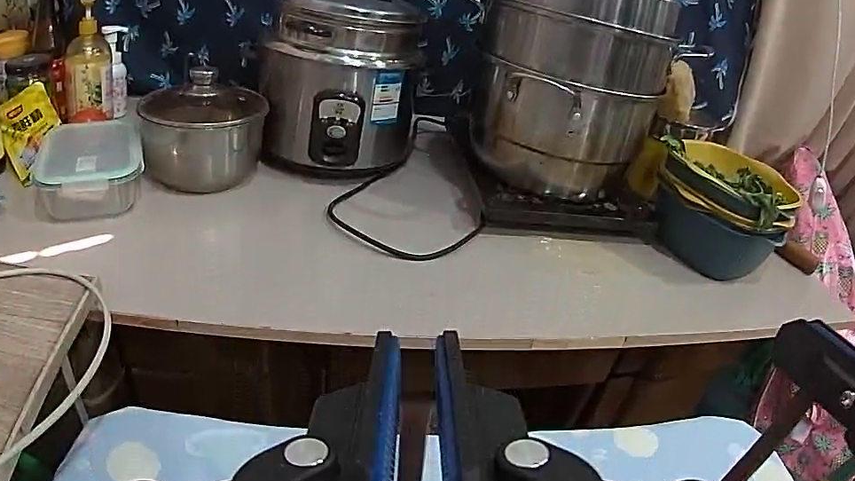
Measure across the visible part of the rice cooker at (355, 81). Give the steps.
Actual size ~ 22.6 cm
Endpoints: (260, 71), (415, 88)
Size in the image = sqrt((415 - 260)**2 + (88 - 71)**2) = 156 px
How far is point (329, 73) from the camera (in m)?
0.712
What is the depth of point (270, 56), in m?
0.739
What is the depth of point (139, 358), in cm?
63.4
